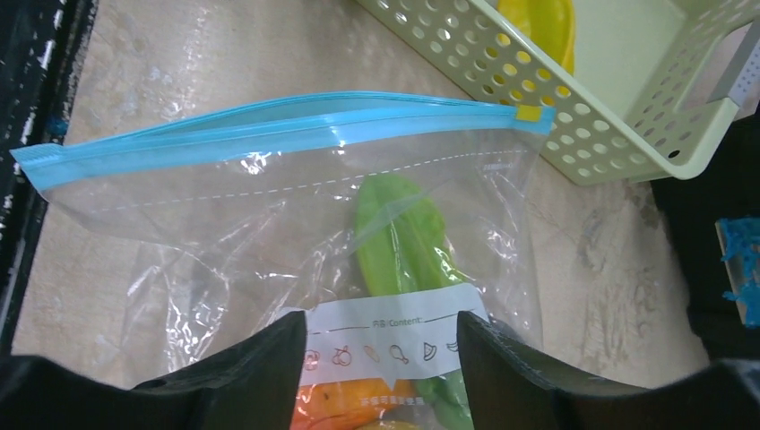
So is the blue zip strip at (x=56, y=165) left of the fingers, or right of them?
left
How far forward is the blue zip strip at (x=56, y=165), measured from the fingertips along where the gripper points? Use mm.
38mm
